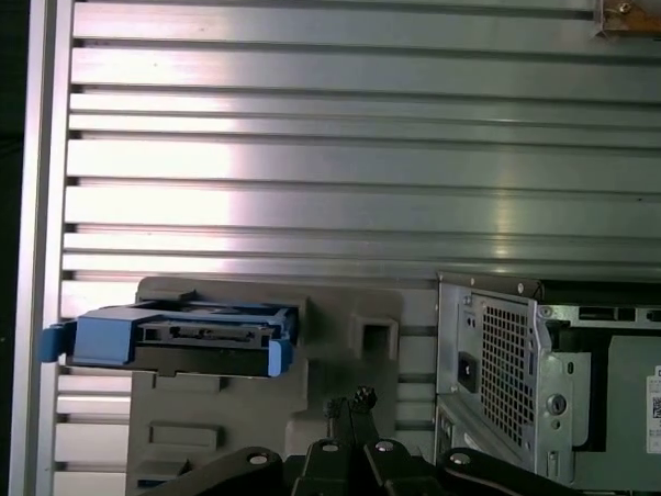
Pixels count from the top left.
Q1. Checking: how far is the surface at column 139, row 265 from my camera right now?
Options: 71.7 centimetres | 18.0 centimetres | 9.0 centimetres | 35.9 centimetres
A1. 35.9 centimetres

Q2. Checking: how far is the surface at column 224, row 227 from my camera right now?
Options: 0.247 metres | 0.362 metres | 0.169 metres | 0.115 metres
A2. 0.362 metres

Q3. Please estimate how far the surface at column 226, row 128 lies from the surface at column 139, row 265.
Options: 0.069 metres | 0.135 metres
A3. 0.135 metres

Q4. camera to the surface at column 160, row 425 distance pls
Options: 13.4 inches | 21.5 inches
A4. 13.4 inches

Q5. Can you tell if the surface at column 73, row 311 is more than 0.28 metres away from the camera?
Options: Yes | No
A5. Yes

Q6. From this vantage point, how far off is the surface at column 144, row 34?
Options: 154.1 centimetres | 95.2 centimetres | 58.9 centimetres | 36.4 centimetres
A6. 36.4 centimetres

